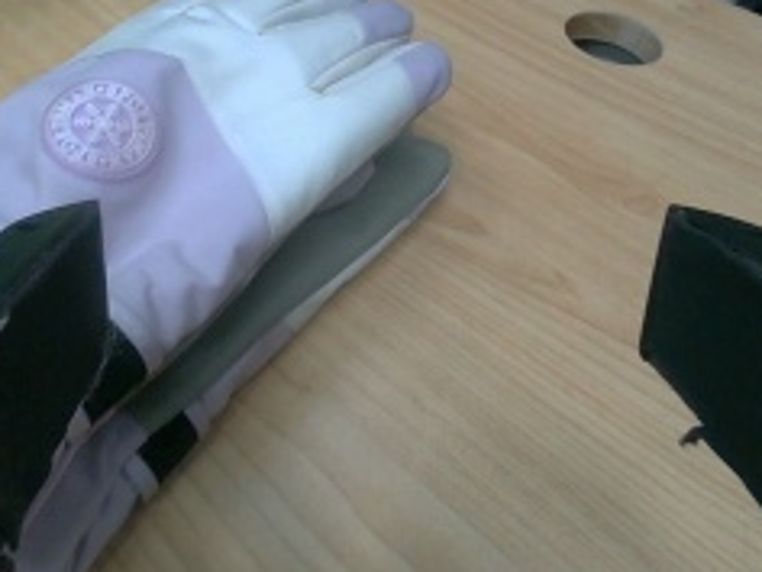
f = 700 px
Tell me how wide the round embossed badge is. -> 2.8 centimetres, roughly.
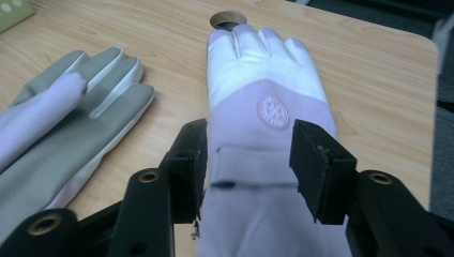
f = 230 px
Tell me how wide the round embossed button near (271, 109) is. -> 2.8 centimetres, roughly.
